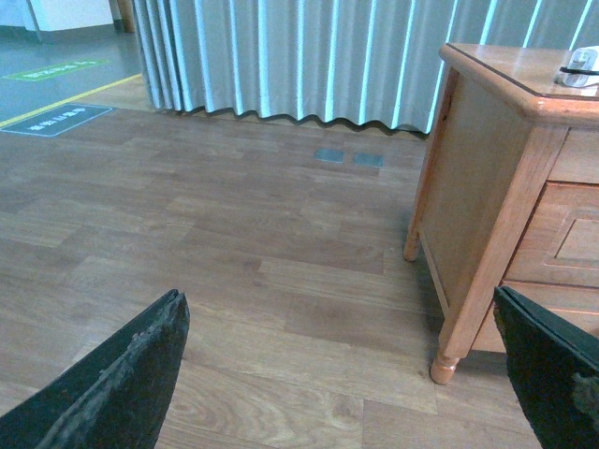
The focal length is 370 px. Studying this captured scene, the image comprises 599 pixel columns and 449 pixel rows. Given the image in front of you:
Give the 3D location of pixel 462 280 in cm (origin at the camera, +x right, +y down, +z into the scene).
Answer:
(25.2, 7.7, 57.3)

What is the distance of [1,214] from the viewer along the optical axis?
113.6cm

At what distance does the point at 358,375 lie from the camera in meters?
0.701

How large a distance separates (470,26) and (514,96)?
1.484 meters

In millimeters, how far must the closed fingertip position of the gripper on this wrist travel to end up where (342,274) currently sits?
861

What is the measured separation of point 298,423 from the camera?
619 mm

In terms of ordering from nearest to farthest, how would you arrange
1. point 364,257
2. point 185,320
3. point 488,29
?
point 185,320
point 364,257
point 488,29

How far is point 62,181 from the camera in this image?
4.372ft

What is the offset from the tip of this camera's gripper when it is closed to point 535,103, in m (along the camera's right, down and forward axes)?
(0.233, -0.149, 0.279)

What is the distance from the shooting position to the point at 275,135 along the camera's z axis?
1.806 m

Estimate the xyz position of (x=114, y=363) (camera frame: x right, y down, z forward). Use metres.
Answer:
(-0.034, 0.025, 0.069)

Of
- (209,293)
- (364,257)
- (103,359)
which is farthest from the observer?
(364,257)

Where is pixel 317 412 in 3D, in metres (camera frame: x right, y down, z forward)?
(0.031, 0.313, 0.636)

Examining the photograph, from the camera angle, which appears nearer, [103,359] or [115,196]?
[103,359]

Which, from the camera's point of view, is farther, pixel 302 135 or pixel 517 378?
pixel 302 135

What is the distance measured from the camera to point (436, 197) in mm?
798

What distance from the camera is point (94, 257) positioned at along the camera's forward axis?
97.8 centimetres

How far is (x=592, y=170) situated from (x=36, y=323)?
0.999 m

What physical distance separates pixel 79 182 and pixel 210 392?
3.397 feet

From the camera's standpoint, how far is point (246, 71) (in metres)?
1.876

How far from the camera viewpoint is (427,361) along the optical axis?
0.731 meters

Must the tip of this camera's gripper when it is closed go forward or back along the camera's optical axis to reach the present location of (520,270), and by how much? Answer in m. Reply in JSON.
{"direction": "forward", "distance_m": 0.412}

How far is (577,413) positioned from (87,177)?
156.9cm

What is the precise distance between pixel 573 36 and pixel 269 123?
1.345 meters

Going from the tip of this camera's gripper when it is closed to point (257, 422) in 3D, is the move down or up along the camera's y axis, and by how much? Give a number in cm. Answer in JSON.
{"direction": "down", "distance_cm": 30.2}

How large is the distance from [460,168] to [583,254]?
230 millimetres

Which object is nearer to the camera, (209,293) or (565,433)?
(565,433)
